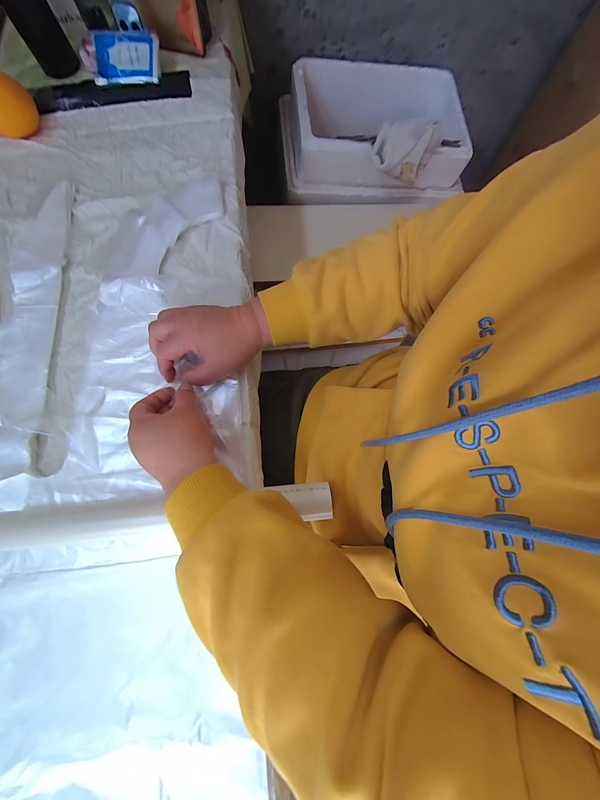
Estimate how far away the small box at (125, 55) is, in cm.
44.7
